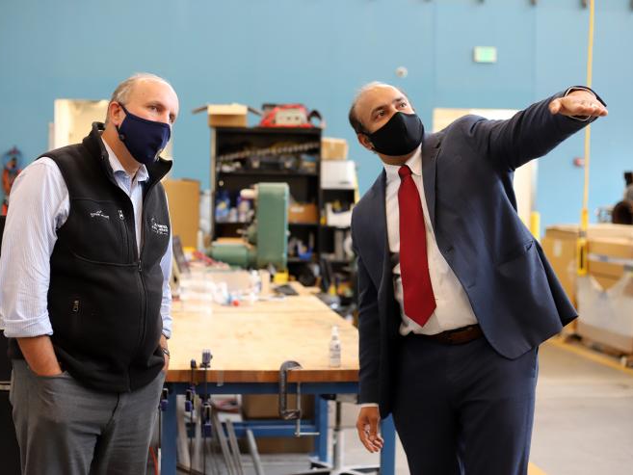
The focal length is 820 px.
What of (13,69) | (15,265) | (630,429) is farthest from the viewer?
(13,69)

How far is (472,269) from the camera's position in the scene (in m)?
2.12

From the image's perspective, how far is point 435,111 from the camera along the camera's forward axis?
1164 centimetres

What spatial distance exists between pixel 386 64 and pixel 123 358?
9.76m

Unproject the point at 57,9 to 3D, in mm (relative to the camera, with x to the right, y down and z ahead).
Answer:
(-3431, -3023, 10799)

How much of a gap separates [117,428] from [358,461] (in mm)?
2696

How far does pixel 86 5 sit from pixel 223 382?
29.9 feet

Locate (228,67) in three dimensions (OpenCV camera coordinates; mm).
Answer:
(-1193, -2308, 11102)

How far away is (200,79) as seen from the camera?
434 inches

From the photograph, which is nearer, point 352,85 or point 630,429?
point 630,429

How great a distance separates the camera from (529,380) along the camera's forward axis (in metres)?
2.17

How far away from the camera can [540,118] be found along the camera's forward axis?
192 cm

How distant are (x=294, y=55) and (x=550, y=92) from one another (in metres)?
3.75

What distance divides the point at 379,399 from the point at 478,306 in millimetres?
474

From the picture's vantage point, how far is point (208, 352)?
2.98 meters

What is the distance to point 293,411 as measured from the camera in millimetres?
2951

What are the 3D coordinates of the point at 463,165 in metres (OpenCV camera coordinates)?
(0.40, -0.20, 2.22)

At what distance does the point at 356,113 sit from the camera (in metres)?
2.42

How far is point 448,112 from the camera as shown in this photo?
11827 millimetres

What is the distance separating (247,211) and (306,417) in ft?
10.1

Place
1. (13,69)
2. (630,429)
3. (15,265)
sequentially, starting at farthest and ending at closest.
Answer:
(13,69)
(630,429)
(15,265)

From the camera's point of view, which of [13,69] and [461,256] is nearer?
[461,256]

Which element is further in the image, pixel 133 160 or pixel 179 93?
pixel 179 93
